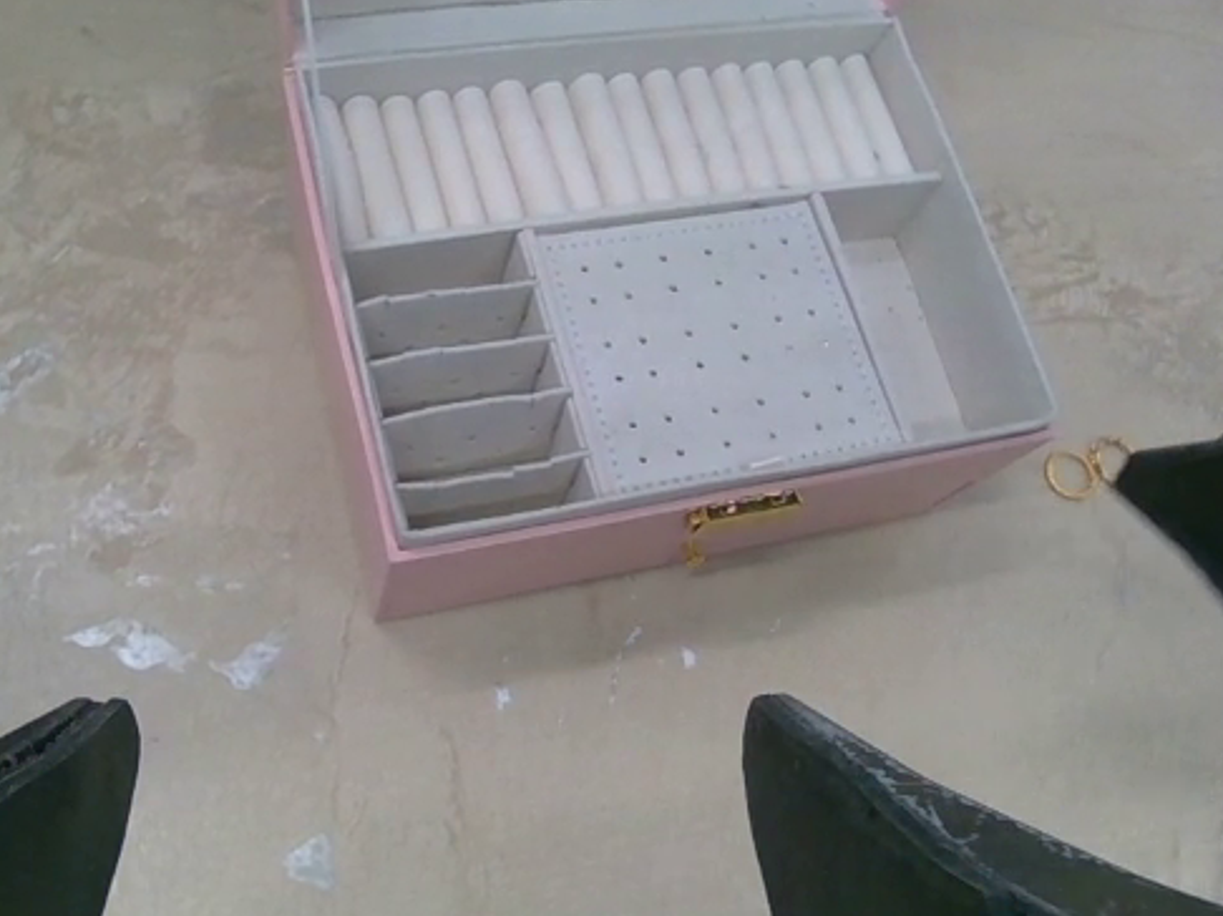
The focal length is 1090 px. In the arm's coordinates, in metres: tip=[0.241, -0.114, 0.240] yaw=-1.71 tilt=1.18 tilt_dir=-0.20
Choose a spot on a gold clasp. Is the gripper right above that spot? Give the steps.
Gold clasp: at (761, 504)
Spot straight below the gripper: (361, 843)
Error right in the image ≈ 0.117 m
Error up in the image ≈ 0.100 m
Image right, in the arm's axes = (cos(yaw), sin(yaw)) = (cos(-1.71), sin(-1.71)) = (-0.139, -0.990)
Image up, in the arm's axes = (-sin(yaw), cos(yaw)) = (0.990, -0.139)
Move = error right × image right + error up × image up = 0.117 × (-0.139, -0.990) + 0.100 × (0.990, -0.139) = (0.083, -0.130) m
Target = tip + move = (0.241, -0.114) + (0.083, -0.130) = (0.324, -0.244) m
Distance to move = √(0.083² + (-0.130)²) = 0.154 m
Lined up (within 0.02 m)? 0.154 ≥ 0.02, so no
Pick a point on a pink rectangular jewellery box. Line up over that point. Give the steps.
Pink rectangular jewellery box: at (678, 353)
Spot straight below the gripper: (361, 843)
Error right in the image ≈ 0.091 m
Error up in the image ≈ 0.149 m
Image right, in the arm's axes = (cos(yaw), sin(yaw)) = (cos(-1.71), sin(-1.71)) = (-0.139, -0.990)
Image up, in the arm's axes = (-sin(yaw), cos(yaw)) = (0.990, -0.139)
Move = error right × image right + error up × image up = 0.091 × (-0.139, -0.990) + 0.149 × (0.990, -0.139) = (0.135, -0.111) m
Target = tip + move = (0.241, -0.114) + (0.135, -0.111) = (0.376, -0.225) m
Distance to move = √(0.135² + (-0.111)²) = 0.175 m
Lined up to begin with (within 0.02 m)? 0.175 ≥ 0.02, so no
